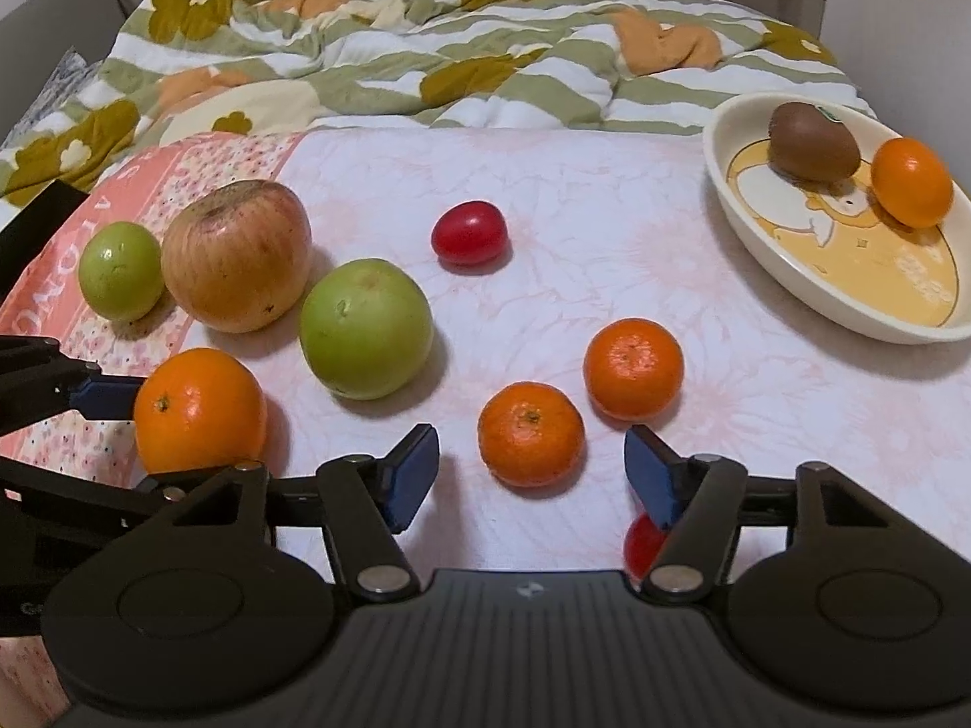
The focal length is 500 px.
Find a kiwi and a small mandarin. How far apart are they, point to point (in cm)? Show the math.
Kiwi: at (814, 143), depth ≈ 24.3 cm
Small mandarin: at (532, 434), depth ≈ 15.6 cm
Difference across the image ≈ 21.4 cm
Depth difference = 24.3 - 15.6 = 8.7 cm
Straight-line distance = sqrt(difference across the image^2 + depth difference^2) = sqrt(21.4^2 + 8.7^2) = 23.1 cm
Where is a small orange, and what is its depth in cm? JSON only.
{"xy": [913, 181], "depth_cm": 22.0}
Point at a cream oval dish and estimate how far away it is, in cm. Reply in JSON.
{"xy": [849, 307], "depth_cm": 17.6}
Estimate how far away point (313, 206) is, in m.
0.264
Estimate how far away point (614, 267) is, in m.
0.232
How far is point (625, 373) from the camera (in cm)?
16.8
